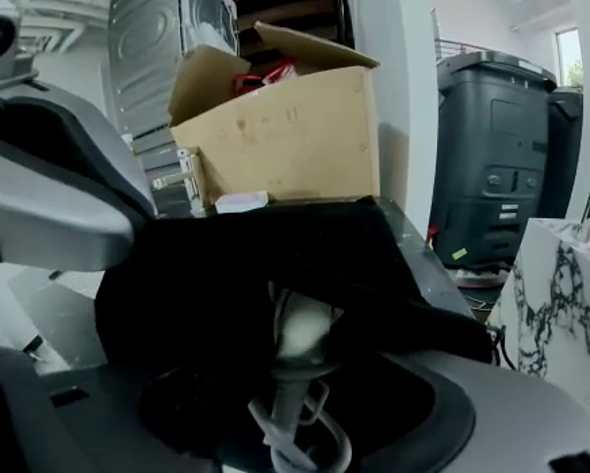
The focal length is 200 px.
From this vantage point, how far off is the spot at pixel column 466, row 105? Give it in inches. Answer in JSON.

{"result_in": 21.5}

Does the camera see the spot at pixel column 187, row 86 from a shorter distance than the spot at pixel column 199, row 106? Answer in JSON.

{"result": true}

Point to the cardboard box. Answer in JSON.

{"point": [278, 145]}

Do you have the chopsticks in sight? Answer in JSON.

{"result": false}

